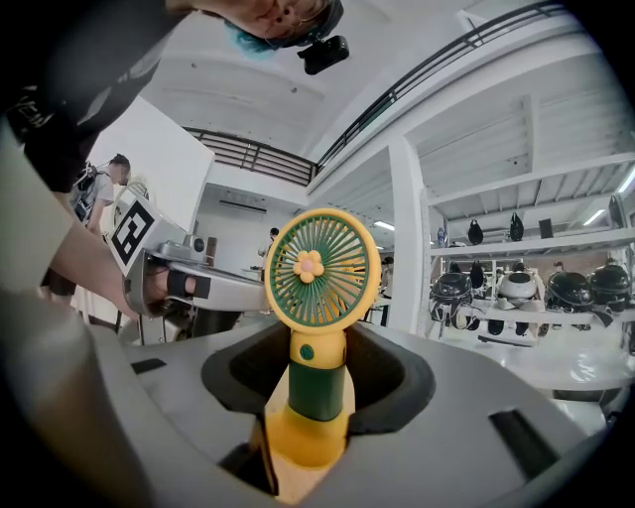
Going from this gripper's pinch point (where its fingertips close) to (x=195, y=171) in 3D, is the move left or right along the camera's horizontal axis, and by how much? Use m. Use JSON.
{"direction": "left", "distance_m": 1.264}

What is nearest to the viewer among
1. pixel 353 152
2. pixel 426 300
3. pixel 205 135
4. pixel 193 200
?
pixel 426 300

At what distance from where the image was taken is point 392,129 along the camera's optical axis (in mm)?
1342

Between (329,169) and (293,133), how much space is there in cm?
149.1

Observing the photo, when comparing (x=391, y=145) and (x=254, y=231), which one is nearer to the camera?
(x=391, y=145)

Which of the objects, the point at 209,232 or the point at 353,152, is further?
the point at 209,232

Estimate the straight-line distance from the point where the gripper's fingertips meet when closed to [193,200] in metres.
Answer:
1.770

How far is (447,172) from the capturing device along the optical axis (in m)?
1.776

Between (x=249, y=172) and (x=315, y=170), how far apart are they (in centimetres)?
164.0

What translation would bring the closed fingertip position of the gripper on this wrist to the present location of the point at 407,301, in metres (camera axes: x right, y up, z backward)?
(0.720, -0.353, -0.969)

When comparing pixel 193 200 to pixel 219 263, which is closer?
pixel 193 200

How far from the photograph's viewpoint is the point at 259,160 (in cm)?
305.3

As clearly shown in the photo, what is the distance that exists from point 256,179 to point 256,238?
1435 mm

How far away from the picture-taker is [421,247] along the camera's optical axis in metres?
1.122

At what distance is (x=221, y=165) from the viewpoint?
8.640 feet

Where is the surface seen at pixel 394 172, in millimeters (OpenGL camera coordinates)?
(773, 813, -1338)

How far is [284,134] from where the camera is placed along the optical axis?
2.833 m

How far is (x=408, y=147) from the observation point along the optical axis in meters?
1.285

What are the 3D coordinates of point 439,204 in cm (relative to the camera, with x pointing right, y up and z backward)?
(102.1, 39.4, -104.4)

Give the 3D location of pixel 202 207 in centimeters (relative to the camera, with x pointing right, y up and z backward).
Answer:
(-277.6, 103.3, -296.8)

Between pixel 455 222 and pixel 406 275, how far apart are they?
3.191 ft

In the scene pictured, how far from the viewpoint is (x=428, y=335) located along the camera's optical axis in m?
1.039

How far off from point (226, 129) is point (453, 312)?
4.808m

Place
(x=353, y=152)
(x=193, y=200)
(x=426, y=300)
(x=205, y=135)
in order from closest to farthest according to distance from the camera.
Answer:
1. (x=426, y=300)
2. (x=193, y=200)
3. (x=353, y=152)
4. (x=205, y=135)

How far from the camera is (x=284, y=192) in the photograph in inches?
128.43

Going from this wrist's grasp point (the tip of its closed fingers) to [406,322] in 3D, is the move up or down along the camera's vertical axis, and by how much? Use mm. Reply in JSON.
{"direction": "down", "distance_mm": 528}

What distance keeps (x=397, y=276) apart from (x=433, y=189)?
2264 mm
